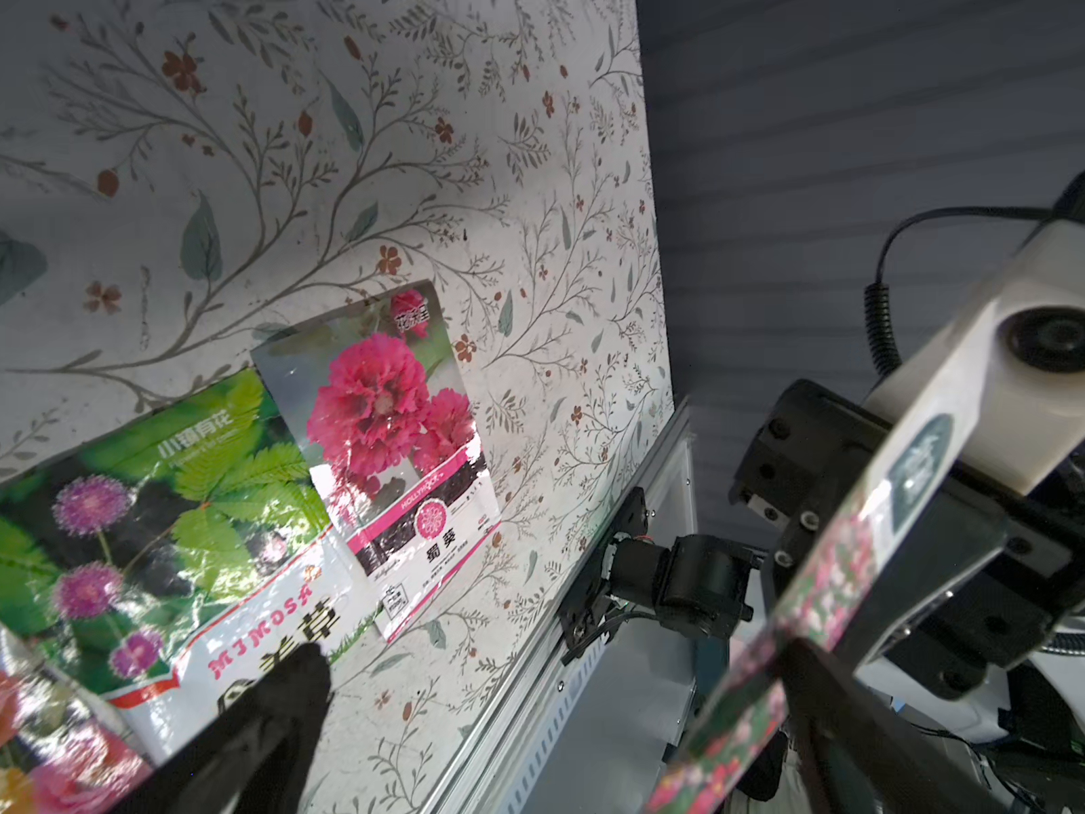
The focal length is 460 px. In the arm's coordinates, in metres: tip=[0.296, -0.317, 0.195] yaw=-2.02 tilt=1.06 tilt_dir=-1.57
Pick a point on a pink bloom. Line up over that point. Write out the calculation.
Pink bloom: pixel (93, 501)
Spot straight below the gripper: (190, 520)
Offset right in the picture ≈ -0.028 m
Offset up in the picture ≈ 0.014 m
Picture right, in the arm's axes = (cos(yaw), sin(yaw)) = (cos(-2.02), sin(-2.02)) = (-0.434, -0.901)
Picture up, in the arm's axes = (-sin(yaw), cos(yaw)) = (0.901, -0.434)
Move = offset right × picture right + offset up × picture up = -0.028 × (-0.434, -0.901) + 0.014 × (0.901, -0.434) = (0.025, 0.019) m
Target = tip + move = (0.296, -0.317) + (0.025, 0.019) = (0.321, -0.298) m
Length of the move = √(0.025² + 0.019²) = 0.031 m
Lined up before the move (within 0.02 m)? 0.031 ≥ 0.02, so no
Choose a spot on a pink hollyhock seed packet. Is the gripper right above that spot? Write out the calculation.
Pink hollyhock seed packet: pixel (359, 374)
Spot straight below the gripper: (190, 520)
Offset right in the picture ≈ 0.076 m
Offset up in the picture ≈ 0.056 m
Picture right, in the arm's axes = (cos(yaw), sin(yaw)) = (cos(-2.02), sin(-2.02)) = (-0.434, -0.901)
Picture up, in the arm's axes = (-sin(yaw), cos(yaw)) = (0.901, -0.434)
Move = offset right × picture right + offset up × picture up = 0.076 × (-0.434, -0.901) + 0.056 × (0.901, -0.434) = (0.017, -0.093) m
Target = tip + move = (0.296, -0.317) + (0.017, -0.093) = (0.313, -0.410) m
Length of the move = √(0.017² + (-0.093)²) = 0.095 m
Lined up (within 0.02 m)? 0.095 ≥ 0.02, so no
